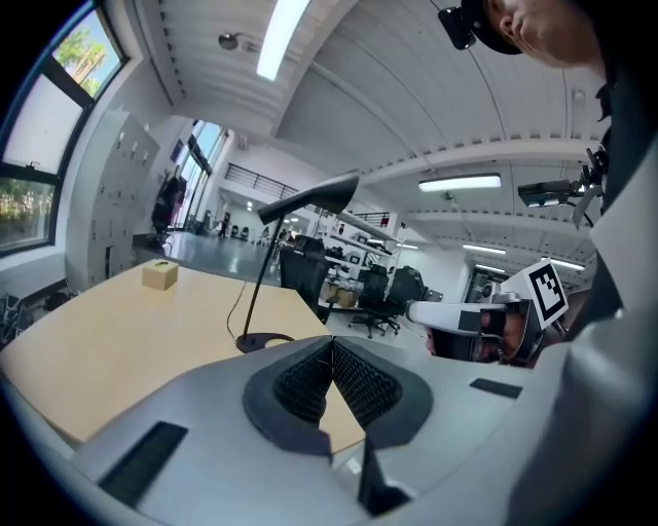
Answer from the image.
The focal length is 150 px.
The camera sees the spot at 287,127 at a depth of 1.99 metres.
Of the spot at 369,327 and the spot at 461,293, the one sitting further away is the spot at 461,293.
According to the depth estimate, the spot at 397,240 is 3.39 metres from the camera.
